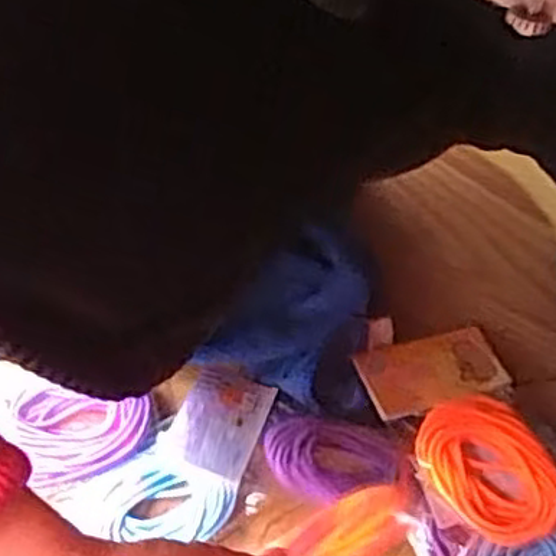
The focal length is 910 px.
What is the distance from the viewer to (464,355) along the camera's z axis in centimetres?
57.6

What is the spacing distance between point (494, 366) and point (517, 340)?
3.8 centimetres

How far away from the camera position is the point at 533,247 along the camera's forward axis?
640 millimetres

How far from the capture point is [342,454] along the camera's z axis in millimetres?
530

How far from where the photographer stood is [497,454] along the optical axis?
0.519m

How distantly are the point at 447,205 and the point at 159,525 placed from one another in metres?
0.301

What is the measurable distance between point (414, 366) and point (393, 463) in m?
0.072

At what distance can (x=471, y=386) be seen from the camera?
0.557 meters

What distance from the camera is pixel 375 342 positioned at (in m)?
0.570

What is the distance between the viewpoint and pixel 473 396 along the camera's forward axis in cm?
54.6

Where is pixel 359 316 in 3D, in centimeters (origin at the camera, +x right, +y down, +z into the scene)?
(5.0, 2.4, 55.6)

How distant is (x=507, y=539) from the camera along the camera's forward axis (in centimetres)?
47.7

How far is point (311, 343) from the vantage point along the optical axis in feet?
1.770

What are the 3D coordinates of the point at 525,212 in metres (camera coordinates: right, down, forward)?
(0.175, -0.044, 0.654)

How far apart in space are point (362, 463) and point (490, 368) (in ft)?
0.354

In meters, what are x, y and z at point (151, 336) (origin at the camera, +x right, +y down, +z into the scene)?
(-0.038, 0.018, 0.277)
